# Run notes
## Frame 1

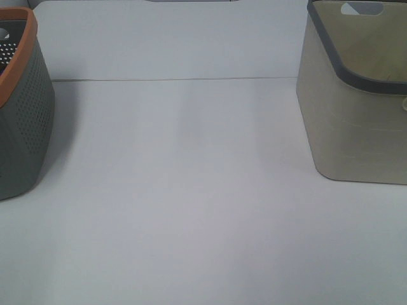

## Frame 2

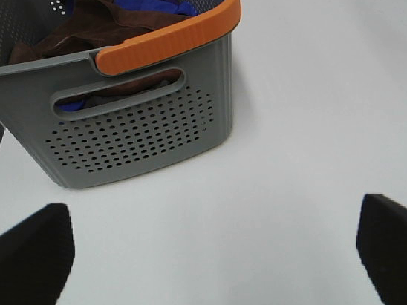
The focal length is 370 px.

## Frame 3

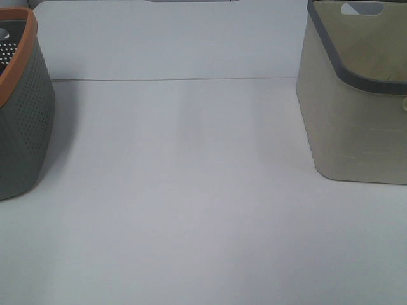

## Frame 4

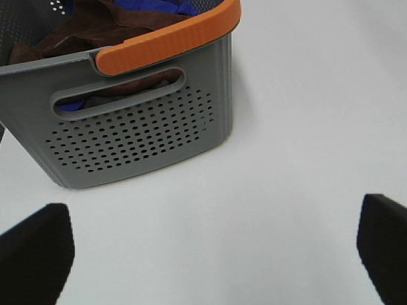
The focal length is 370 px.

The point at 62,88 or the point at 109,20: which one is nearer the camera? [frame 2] The point at 62,88 is nearer the lens.
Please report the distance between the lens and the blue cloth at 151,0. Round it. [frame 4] 23 in, roughly.
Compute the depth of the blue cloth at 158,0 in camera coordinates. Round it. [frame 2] It's 23 in away.
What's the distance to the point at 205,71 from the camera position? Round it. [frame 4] About 14 in from the camera.
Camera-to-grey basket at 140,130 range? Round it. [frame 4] 15 in from the camera.
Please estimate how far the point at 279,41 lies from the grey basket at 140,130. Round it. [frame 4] It's about 12 in.
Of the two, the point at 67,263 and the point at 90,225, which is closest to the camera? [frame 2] The point at 67,263 is the nearer one.
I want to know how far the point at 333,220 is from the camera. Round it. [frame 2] Estimated at 15 in.
